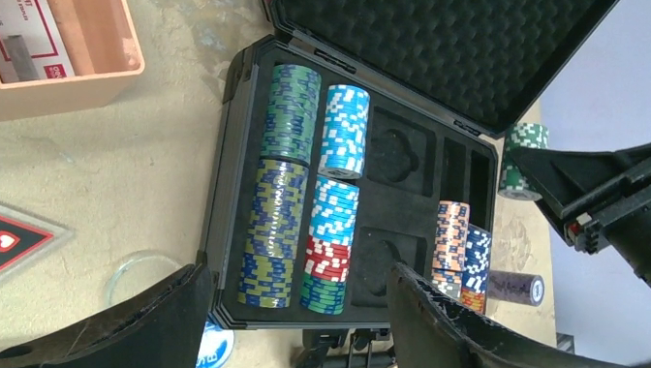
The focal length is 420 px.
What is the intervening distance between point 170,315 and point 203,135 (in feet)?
0.76

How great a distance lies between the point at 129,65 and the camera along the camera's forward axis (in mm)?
216

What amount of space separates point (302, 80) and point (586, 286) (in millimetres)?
650

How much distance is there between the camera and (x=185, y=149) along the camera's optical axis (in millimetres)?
311

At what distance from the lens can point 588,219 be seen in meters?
0.33

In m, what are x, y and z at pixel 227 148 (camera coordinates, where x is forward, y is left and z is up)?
(0.302, 0.071, 0.025)

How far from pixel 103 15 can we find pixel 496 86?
15.37 inches

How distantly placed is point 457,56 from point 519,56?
0.287 feet

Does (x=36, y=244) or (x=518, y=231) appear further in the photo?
(x=518, y=231)

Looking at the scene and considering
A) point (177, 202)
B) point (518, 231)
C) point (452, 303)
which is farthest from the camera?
point (518, 231)

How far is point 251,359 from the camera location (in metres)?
0.34

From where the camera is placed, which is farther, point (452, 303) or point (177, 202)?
point (177, 202)

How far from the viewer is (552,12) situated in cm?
43.2

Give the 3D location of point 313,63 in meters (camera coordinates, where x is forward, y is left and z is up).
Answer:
(0.328, 0.010, 0.093)

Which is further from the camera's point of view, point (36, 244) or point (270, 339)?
point (270, 339)

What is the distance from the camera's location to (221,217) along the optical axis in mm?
287

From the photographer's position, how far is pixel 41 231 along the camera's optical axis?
0.24 m

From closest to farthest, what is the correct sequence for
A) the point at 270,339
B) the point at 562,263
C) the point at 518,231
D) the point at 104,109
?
1. the point at 104,109
2. the point at 270,339
3. the point at 518,231
4. the point at 562,263

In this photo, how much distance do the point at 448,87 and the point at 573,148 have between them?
0.38 m

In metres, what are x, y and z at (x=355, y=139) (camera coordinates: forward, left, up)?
(0.326, -0.023, 0.034)

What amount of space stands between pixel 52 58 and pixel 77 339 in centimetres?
22.9

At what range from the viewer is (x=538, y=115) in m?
0.69

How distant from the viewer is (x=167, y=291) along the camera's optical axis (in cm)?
10.9
